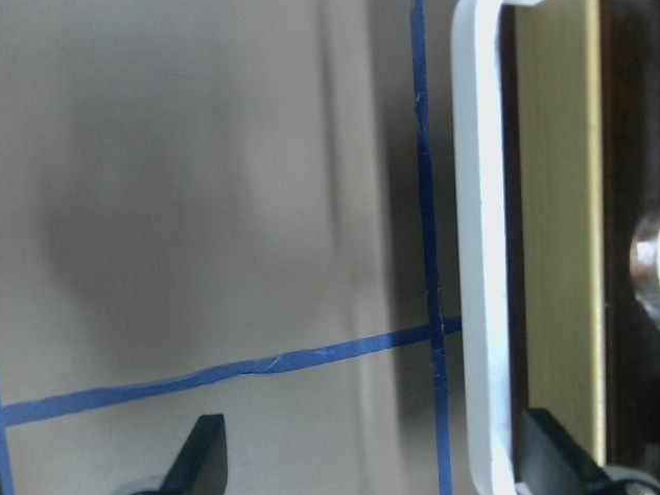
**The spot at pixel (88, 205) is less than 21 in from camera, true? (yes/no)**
Yes.

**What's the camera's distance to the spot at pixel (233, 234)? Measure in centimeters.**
27.0 cm.

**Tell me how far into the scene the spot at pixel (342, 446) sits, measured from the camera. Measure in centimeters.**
30.3 cm.

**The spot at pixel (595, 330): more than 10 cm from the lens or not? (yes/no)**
Yes.

